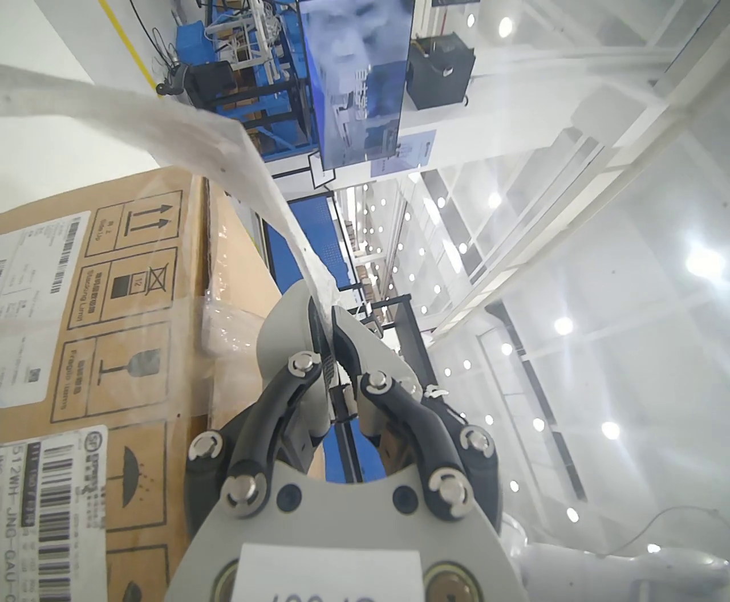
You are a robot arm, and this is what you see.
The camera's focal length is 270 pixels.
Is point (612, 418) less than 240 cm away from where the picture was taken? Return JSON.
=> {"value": false}
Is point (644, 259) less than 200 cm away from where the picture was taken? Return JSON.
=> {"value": false}
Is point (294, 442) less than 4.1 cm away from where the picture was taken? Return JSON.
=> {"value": false}
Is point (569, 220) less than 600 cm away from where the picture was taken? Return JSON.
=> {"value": true}
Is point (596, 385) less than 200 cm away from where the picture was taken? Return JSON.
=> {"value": false}
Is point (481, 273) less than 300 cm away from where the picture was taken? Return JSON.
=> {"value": false}
